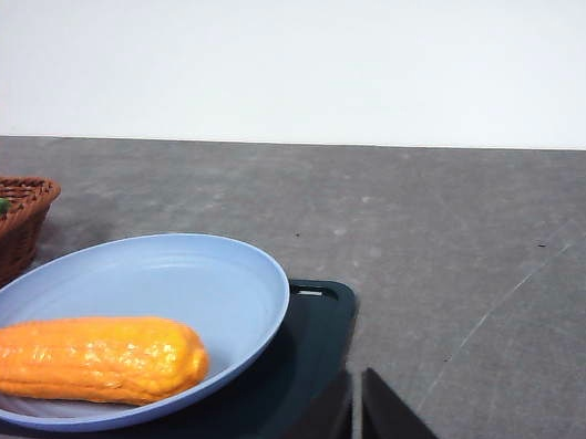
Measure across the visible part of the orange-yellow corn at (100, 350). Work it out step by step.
Actual size ≈ 4.5 cm
Edges: (100, 317), (100, 403)
Size in pixels = 403 - 317 = 86 px
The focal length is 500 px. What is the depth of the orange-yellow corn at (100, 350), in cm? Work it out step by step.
Depth = focal length × actual size / size in pixels = 500 × 4.5 / 86 = 26.2 cm
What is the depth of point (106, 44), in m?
0.686
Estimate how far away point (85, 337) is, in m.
0.267
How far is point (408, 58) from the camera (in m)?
0.657
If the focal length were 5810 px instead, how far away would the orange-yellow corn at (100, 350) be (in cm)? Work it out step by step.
Depth = focal length × actual size / size in pixels = 5810 × 4.5 / 86 = 304.0 cm
